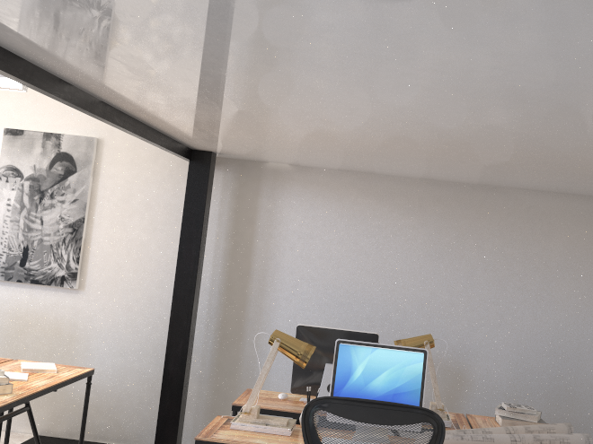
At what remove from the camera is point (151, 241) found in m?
6.30

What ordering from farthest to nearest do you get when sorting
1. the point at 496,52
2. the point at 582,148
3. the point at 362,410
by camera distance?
the point at 582,148 → the point at 362,410 → the point at 496,52

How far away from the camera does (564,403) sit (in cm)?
590

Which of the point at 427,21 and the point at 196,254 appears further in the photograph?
the point at 196,254

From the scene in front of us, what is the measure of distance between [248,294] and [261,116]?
2.52 metres

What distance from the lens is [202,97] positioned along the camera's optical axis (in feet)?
11.8

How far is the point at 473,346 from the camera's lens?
5.99 metres

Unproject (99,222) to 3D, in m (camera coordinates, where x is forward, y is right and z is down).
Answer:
(6.35, -1.53, 0.00)

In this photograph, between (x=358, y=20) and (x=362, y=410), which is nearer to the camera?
(x=358, y=20)

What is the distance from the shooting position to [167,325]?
6256 millimetres

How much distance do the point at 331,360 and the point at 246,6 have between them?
115 inches

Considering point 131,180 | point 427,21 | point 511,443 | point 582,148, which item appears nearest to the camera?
point 427,21

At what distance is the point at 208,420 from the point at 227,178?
1856mm

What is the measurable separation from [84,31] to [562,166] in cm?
287

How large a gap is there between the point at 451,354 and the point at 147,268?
2.43 m

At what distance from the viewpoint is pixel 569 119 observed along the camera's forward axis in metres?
3.06

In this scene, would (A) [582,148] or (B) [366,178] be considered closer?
(A) [582,148]

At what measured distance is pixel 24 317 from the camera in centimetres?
639

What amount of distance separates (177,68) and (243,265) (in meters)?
3.32

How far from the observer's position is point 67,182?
634 cm

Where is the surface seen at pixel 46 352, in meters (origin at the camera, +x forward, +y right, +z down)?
(6.35, -1.92, 1.00)

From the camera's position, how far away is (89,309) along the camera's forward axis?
20.8 ft

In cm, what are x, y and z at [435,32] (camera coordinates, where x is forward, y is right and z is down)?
(210, 37, -51)
